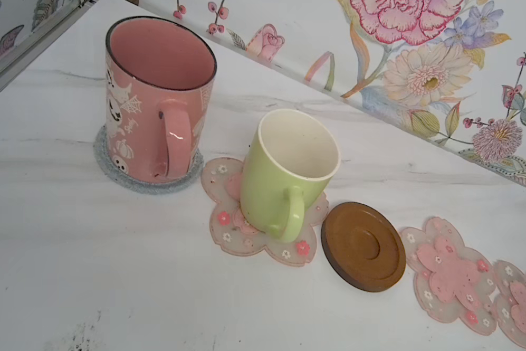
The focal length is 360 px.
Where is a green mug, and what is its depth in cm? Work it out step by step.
Location: (300, 151)
Endpoints: (251, 224), (314, 118)
Size in the image = √((314 - 251)² + (224 - 118)²) = 123 px
Real size ≈ 11.8 cm
Depth = focal length × real size / size in the image = 360 × 11.8 / 123 = 34.5 cm
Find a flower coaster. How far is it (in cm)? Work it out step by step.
Location: (455, 281)
Endpoints: (436, 217), (465, 324)
Size in the image = √((465 - 436)² + (324 - 217)²) = 111 px
Real size ≈ 14.2 cm
Depth = focal length × real size / size in the image = 360 × 14.2 / 111 = 46.1 cm
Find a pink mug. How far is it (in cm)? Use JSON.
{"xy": [160, 61], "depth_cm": 33.3}
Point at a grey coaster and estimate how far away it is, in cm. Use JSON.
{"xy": [149, 188], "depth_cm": 35.9}
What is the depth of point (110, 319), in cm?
28.6
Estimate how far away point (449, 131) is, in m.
0.661
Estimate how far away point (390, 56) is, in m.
0.579
